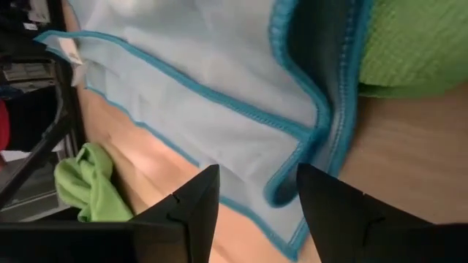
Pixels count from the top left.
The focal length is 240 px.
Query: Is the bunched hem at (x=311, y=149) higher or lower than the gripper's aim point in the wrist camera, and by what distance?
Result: Up 1.0 cm
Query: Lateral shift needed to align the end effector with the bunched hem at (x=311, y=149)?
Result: Right 2.4 cm
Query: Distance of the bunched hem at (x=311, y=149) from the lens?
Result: About 11.0 cm
